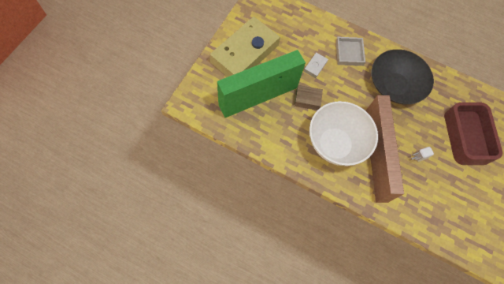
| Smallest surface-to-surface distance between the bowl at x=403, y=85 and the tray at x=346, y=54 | 26mm |
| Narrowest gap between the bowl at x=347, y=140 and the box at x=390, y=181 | 6mm |
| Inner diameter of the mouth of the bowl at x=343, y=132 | 153mm |
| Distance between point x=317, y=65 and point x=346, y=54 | 99mm |
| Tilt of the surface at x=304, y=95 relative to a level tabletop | 0 deg |
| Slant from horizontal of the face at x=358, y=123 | 62 deg |
